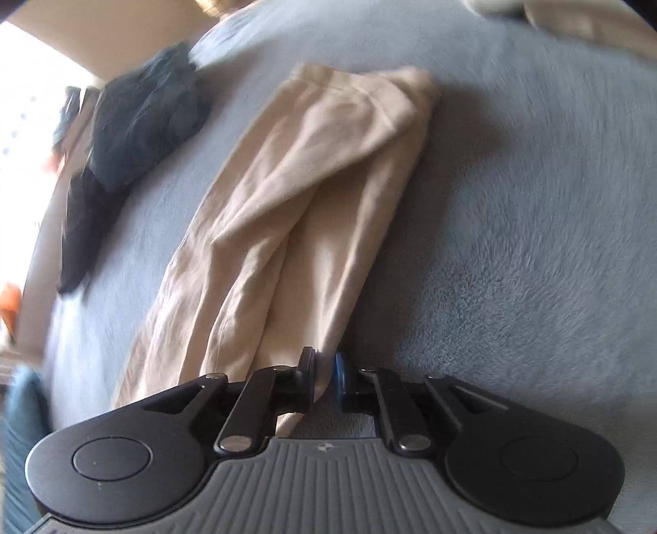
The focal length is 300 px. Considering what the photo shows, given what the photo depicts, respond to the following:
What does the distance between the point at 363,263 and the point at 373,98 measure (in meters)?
0.087

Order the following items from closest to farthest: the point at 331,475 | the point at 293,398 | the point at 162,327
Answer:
the point at 331,475
the point at 293,398
the point at 162,327

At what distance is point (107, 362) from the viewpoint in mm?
303

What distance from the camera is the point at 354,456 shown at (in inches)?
2.11

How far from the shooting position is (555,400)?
9.4cm

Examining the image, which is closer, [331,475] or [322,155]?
[331,475]

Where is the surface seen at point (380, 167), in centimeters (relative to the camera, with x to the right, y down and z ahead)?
(2.4, -5.2, 12.9)

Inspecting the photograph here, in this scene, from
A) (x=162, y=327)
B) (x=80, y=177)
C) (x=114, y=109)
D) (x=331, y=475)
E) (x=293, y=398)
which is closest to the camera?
(x=331, y=475)

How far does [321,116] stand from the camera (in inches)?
5.68

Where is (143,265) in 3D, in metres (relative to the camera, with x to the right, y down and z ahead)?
(-0.206, -0.019, 0.301)

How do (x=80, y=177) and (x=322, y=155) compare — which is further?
(x=80, y=177)

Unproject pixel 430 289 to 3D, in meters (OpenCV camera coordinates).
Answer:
(0.049, 0.003, 0.138)

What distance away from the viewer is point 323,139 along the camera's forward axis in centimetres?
13.9

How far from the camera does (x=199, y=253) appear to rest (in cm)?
19.7

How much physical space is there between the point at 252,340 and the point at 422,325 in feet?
0.270

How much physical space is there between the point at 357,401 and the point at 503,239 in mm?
100

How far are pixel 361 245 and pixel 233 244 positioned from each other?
0.069 meters

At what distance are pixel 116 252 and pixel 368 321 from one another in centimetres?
40.4

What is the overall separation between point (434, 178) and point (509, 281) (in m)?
0.068

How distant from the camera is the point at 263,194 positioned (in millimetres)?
146

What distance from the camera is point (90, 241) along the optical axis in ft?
1.455

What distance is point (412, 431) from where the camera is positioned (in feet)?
0.195

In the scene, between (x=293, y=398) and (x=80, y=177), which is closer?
(x=293, y=398)
